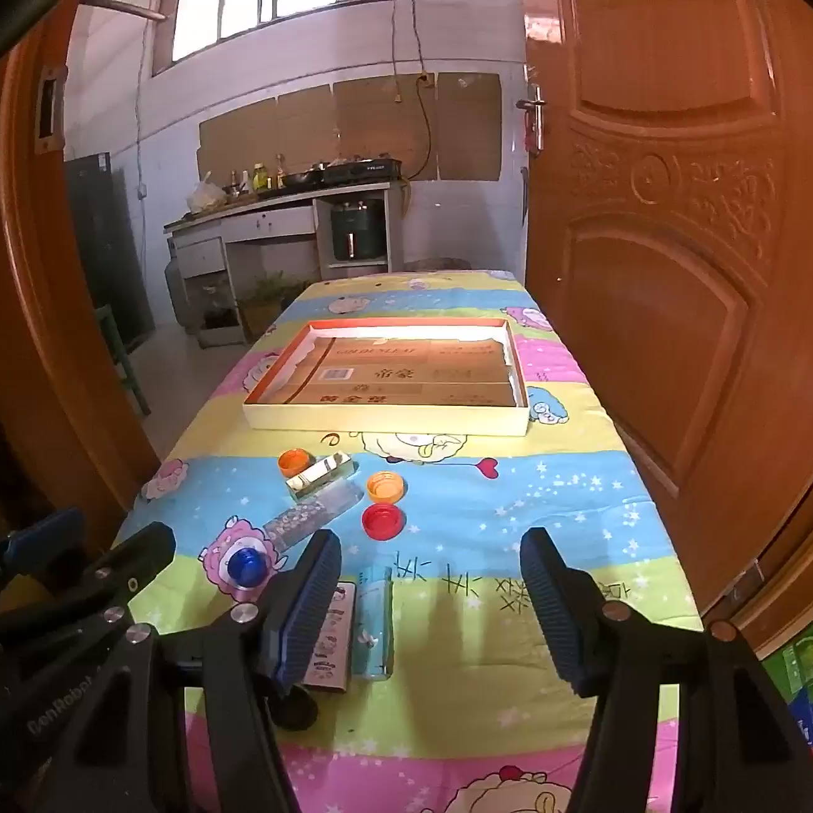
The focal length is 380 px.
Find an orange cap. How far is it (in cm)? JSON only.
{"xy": [386, 486], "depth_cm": 32.4}
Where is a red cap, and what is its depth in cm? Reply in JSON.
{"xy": [383, 520], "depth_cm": 29.6}
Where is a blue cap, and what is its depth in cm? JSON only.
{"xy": [247, 566], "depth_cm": 25.4}
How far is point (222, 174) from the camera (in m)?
1.665
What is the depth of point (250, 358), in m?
0.550
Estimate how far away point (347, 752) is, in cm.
16.1
